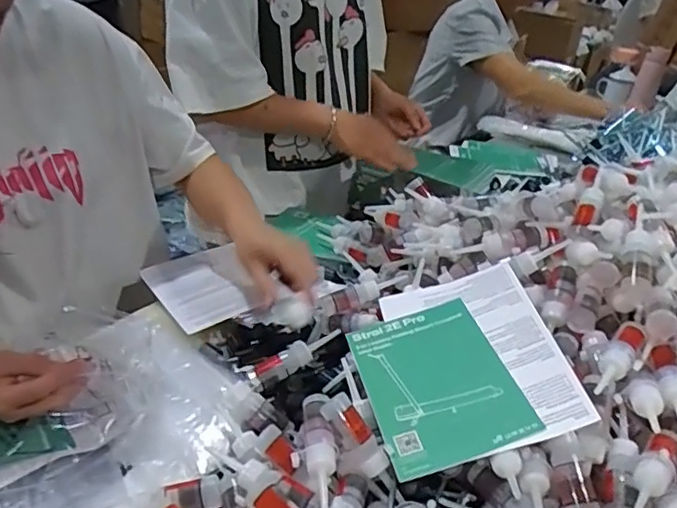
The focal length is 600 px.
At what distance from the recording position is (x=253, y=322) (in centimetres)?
71.9

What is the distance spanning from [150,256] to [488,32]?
1.037 m

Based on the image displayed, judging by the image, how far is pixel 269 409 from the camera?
0.568 m

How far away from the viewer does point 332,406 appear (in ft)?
1.653

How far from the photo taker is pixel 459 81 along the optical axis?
156.4 cm

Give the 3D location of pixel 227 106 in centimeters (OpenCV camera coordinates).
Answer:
(-16.6, -22.3, 89.6)

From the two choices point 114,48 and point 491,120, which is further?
point 491,120

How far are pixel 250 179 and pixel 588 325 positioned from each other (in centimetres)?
62.2

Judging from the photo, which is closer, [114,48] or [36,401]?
[36,401]

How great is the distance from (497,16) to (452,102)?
9.32 inches

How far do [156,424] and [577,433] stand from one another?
0.380 metres

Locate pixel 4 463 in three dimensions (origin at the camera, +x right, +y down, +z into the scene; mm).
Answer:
(-288, 180, 513)

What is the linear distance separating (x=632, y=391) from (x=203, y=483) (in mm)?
370

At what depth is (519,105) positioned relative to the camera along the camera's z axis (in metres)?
1.548

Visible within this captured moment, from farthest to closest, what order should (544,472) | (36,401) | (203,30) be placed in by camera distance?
(203,30), (36,401), (544,472)

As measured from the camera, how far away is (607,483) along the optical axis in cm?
48.5

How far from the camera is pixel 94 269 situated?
0.898 metres

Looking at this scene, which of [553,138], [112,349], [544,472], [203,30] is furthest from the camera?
[553,138]

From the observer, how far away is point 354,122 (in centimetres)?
97.8

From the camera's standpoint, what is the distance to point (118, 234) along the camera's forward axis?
885 mm

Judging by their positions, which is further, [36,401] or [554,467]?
[36,401]

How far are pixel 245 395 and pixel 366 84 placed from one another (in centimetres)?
75.2

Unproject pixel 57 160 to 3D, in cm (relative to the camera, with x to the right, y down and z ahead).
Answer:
(-34.2, -11.4, 72.7)
